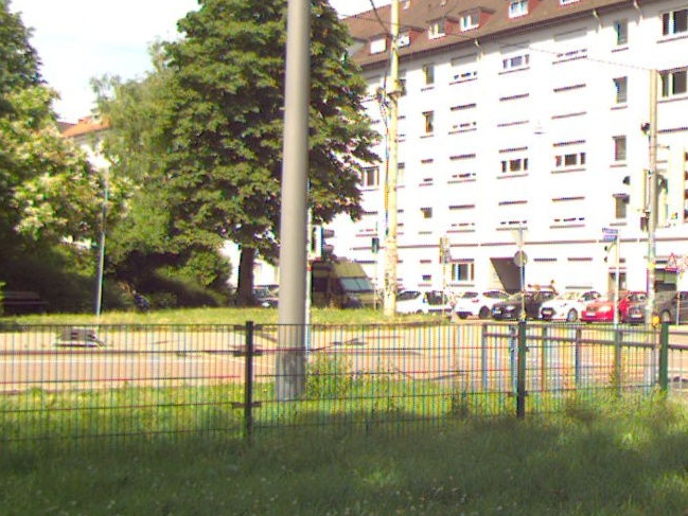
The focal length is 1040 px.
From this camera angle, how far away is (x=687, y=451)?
777 centimetres

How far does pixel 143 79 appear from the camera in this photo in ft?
178

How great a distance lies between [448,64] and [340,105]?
885 inches

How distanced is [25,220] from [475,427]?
25592mm

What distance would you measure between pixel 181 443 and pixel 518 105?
5176 centimetres

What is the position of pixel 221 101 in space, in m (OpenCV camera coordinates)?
(-4.56, -5.75, 40.80)

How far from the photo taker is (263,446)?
8.30 m

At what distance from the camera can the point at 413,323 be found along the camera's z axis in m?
33.1

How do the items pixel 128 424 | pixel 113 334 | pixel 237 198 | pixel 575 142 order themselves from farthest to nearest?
pixel 575 142 → pixel 237 198 → pixel 113 334 → pixel 128 424

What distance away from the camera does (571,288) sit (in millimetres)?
47651

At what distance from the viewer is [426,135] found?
64000 mm

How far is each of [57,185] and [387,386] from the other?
2079cm

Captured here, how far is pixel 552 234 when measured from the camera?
5525cm

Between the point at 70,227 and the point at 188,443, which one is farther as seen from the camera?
the point at 70,227

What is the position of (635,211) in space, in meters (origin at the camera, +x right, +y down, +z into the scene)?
(4.21, -0.65, 14.68)

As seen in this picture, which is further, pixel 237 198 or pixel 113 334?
pixel 237 198

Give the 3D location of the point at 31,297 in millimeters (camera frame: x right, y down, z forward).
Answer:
(-9950, 1213, 35044)

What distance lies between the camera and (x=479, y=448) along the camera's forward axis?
8047 mm

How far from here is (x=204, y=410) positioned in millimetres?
9796

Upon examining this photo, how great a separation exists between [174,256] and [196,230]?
448cm

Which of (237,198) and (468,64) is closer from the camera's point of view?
(237,198)

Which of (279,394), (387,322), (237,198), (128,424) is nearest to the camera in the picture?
(128,424)

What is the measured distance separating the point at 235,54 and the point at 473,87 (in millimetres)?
23658
